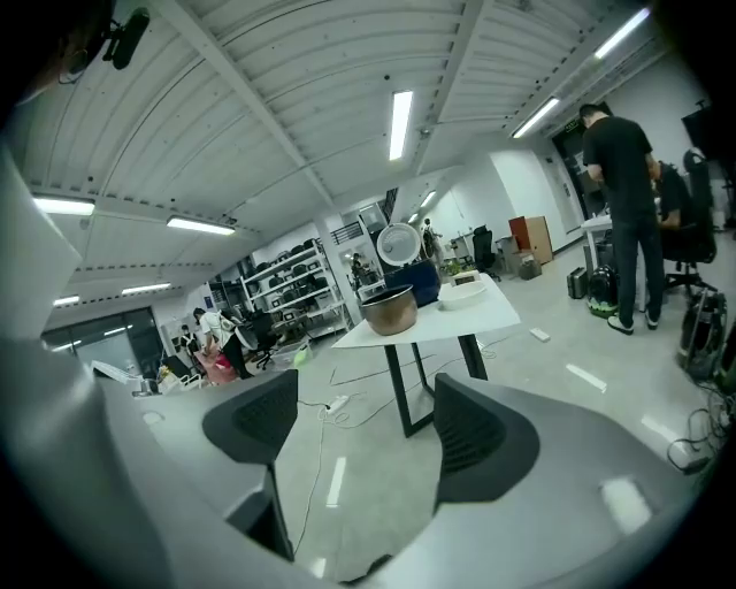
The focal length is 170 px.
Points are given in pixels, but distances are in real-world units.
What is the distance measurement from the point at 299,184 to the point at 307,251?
1.280 m

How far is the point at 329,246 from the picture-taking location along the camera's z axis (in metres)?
3.815

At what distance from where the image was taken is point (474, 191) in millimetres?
3402

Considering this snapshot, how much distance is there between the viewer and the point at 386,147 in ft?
8.175

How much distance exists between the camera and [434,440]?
753 mm

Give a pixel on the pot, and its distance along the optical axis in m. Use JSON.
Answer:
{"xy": [389, 308], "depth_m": 0.611}

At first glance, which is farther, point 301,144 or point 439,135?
point 439,135

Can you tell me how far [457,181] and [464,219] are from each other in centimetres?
105.3

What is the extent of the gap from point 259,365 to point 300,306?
160.8cm

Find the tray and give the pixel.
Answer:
(462, 296)

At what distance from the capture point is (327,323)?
387.0 cm

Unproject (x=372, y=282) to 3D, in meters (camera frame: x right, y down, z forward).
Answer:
(0.143, -0.135, 3.365)

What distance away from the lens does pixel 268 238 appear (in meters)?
3.871

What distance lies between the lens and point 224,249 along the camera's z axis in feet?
12.005

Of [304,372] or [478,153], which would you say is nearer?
[304,372]

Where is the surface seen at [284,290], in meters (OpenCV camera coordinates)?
(-1.865, 0.027, 3.856)

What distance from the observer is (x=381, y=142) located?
229.6cm

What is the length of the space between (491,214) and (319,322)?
4698mm

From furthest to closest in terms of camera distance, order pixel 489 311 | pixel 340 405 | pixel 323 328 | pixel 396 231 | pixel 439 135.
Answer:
pixel 323 328 → pixel 439 135 → pixel 340 405 → pixel 396 231 → pixel 489 311
